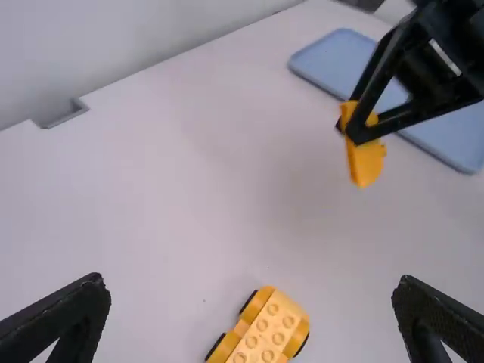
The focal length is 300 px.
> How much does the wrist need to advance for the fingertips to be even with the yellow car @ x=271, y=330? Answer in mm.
Roughly 92 mm.
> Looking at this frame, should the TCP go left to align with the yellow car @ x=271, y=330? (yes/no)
No.
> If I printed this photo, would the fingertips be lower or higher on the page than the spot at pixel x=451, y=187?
Lower.
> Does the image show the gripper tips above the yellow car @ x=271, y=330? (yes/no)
Yes.
